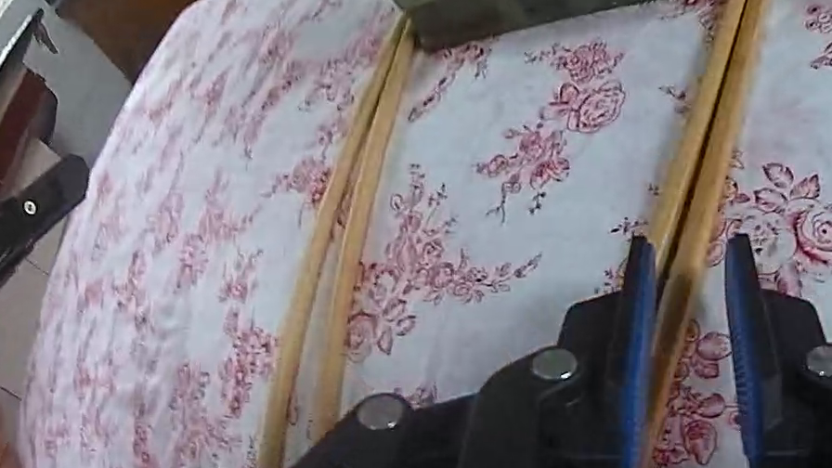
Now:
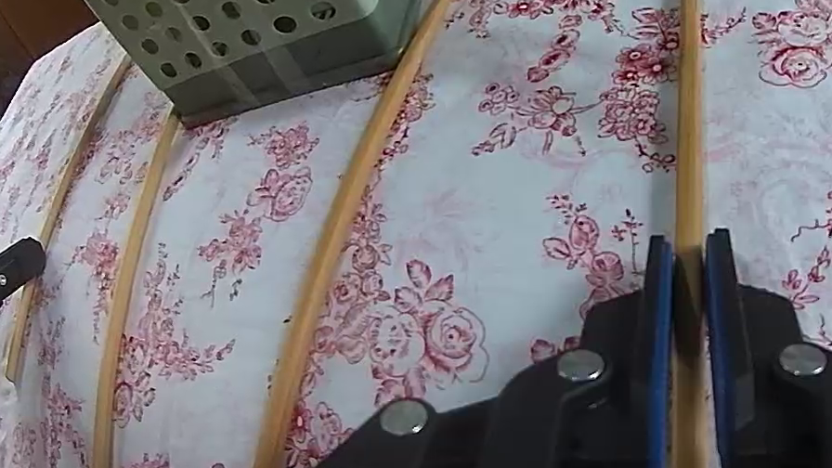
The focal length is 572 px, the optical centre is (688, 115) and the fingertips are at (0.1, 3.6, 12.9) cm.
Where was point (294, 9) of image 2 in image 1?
out of view
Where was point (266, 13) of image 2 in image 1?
out of view
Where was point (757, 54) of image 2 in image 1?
out of view
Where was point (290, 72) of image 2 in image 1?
out of view
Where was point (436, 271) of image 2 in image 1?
[799, 172]
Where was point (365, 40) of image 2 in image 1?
out of view
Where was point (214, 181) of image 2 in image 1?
[484, 99]
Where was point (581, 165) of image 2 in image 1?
out of view
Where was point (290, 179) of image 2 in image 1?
[594, 92]
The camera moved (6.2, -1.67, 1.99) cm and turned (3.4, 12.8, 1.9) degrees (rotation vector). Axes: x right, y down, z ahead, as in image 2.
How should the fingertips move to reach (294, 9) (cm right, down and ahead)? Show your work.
Same point in image 1: out of view, so can't triangulate
Estimated depth ≈ 16.1 cm
Right of the camera ≈ -13.6 cm
Down from the camera ≈ -3.7 cm
Offset = (right, down, depth) − fingertips = (-13.6, -3.7, 16.1) − (0.1, 3.6, 12.9) = (-13.7, -7.3, 3.2) cm
If I closed now, would that point be between the fingertips? no
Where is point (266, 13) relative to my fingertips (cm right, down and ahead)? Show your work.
Same point in image 1: out of view, so can't triangulate
Estimated depth ≈ 15.8 cm
Right of the camera ≈ -14.8 cm
Down from the camera ≈ -3.6 cm
Offset = (right, down, depth) − fingertips = (-14.8, -3.6, 15.8) − (0.1, 3.6, 12.9) = (-14.9, -7.2, 2.9) cm
If I closed now, would that point be between the fingertips? no
